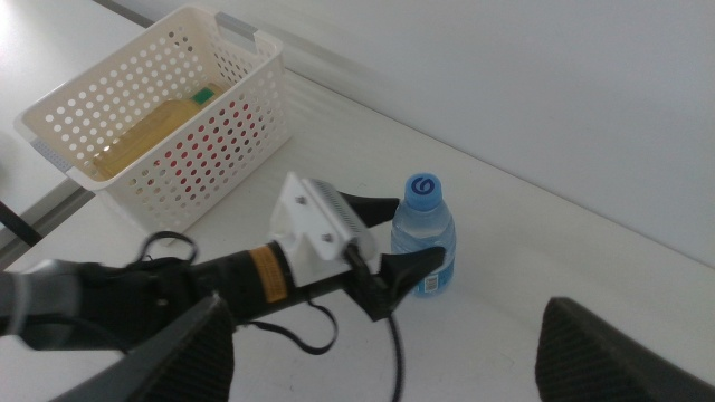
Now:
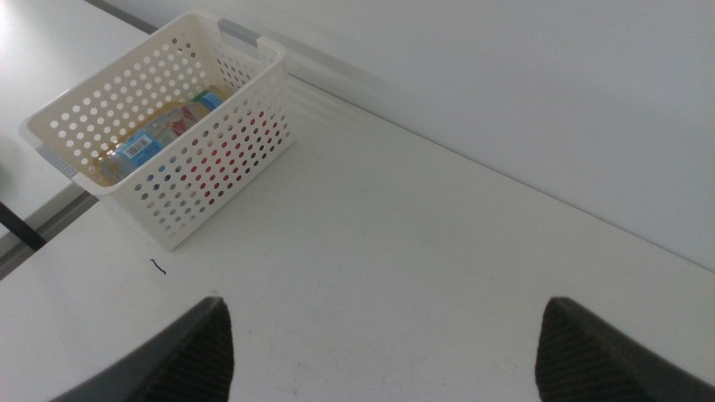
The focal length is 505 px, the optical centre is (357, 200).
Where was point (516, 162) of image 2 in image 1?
[515, 157]
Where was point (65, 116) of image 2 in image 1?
[60, 110]
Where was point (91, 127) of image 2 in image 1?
[86, 122]
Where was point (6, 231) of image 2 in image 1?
[2, 226]
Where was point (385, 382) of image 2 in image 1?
[382, 378]
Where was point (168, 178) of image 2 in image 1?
[163, 172]
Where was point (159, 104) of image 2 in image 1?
[155, 98]
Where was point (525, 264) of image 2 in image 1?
[524, 259]
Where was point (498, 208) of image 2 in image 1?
[497, 203]
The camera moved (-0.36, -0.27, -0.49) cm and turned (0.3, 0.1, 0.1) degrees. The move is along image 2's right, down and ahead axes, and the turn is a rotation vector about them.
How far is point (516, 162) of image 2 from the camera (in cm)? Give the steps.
In image 1: (515, 157)
Lens distortion: small
Without the rotation = (515, 157) rotated by (-0.3, -0.1, -0.1) degrees = (514, 159)
Shift in y = 159 - 162 = -3 px, too small to triangulate
Depth ~ 61.8 cm
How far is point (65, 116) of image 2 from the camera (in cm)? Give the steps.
In image 1: (60, 110)
Lens distortion: small
Without the rotation = (60, 110) rotated by (-0.3, -0.1, -0.1) degrees = (59, 113)
Shift in x = 59 - 65 = -6 px, too small to triangulate
Depth ~ 60.1 cm
